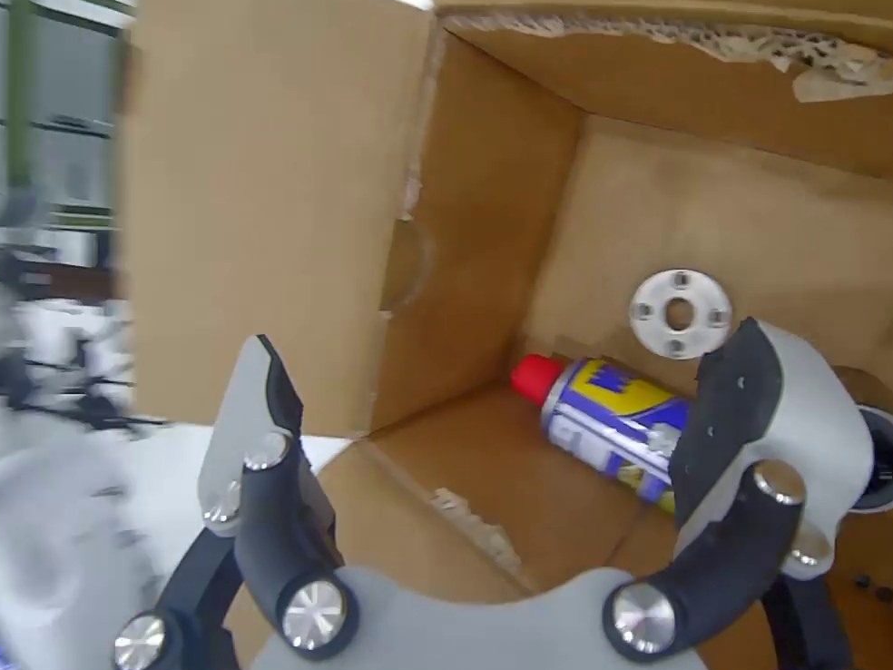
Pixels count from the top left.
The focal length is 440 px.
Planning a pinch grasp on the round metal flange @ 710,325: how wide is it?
6.1 cm
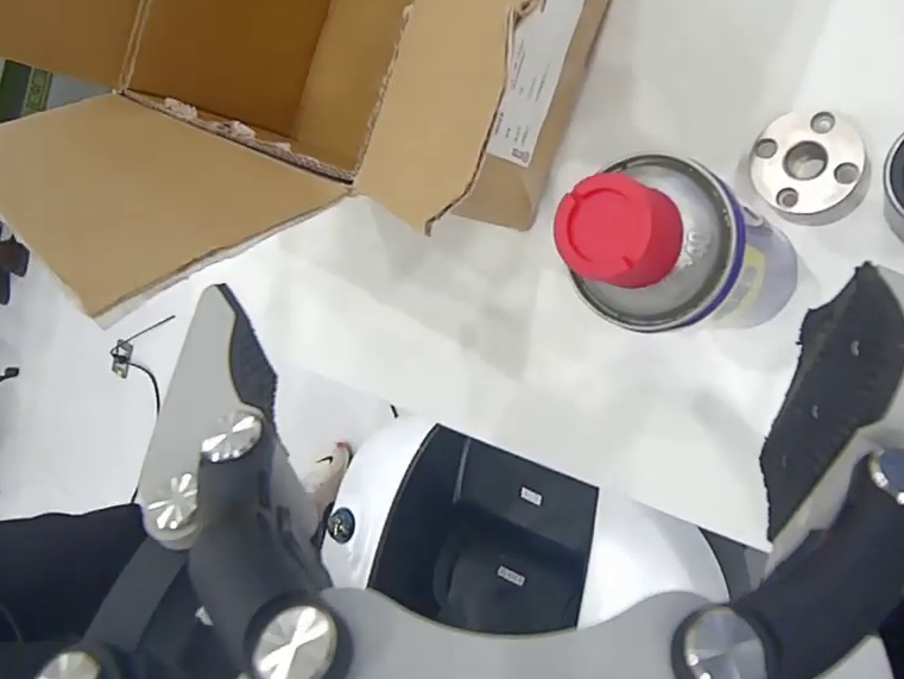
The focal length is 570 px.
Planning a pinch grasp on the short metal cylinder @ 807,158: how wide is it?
5.9 cm
